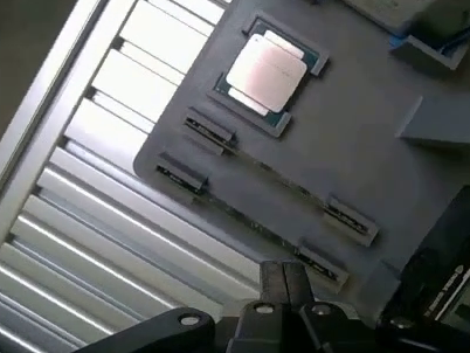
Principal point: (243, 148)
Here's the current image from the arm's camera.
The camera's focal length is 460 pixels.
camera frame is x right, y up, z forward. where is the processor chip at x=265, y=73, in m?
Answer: [0.014, 0.048, 0.295]
